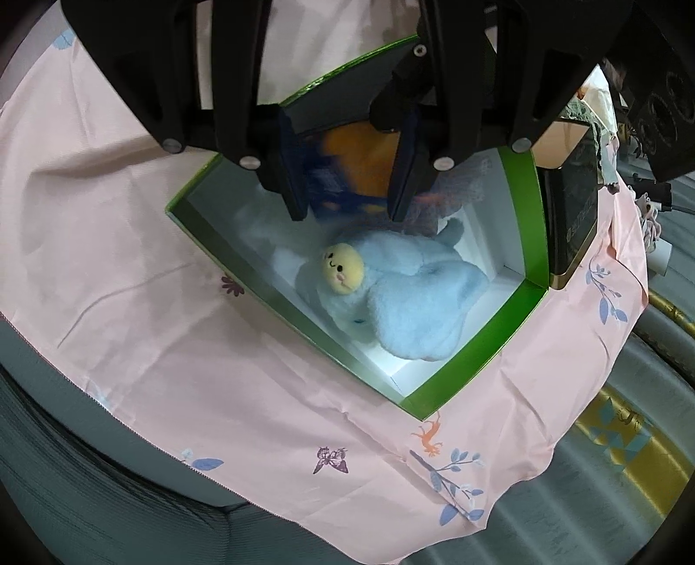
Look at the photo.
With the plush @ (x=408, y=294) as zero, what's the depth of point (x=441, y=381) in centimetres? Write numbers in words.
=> Eleven centimetres
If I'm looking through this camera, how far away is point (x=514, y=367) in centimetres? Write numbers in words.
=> Forty-one centimetres
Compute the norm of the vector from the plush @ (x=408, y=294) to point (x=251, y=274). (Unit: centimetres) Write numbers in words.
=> Eight centimetres
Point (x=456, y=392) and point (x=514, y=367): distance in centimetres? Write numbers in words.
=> Twenty-eight centimetres
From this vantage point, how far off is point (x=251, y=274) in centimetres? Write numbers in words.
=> Thirteen centimetres
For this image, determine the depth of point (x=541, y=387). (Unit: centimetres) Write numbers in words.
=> Thirty-eight centimetres
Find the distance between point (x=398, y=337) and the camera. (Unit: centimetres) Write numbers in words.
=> Thirteen centimetres
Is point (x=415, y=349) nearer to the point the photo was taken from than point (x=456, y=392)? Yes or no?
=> Yes
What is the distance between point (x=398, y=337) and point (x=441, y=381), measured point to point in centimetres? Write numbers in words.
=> Sixteen centimetres
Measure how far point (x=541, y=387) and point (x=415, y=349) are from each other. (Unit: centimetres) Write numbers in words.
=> Forty-six centimetres
